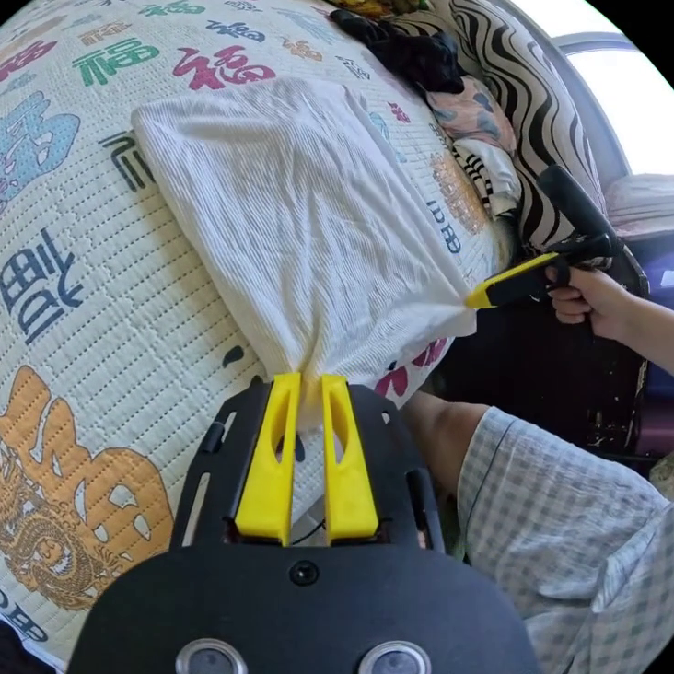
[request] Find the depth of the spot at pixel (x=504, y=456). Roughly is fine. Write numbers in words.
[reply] Twenty-six centimetres.
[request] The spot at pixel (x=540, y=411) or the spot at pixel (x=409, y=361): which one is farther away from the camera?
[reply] The spot at pixel (x=540, y=411).
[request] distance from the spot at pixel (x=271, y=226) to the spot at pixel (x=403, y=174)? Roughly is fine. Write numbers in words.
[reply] Twenty-one centimetres.
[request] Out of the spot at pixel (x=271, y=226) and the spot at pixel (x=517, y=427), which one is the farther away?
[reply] The spot at pixel (x=517, y=427).
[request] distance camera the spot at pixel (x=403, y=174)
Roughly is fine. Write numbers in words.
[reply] Twenty-nine centimetres.
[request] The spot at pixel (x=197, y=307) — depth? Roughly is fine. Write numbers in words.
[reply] Fifteen centimetres.
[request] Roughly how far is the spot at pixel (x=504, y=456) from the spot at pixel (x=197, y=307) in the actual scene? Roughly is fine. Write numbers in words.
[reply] Thirty-five centimetres.
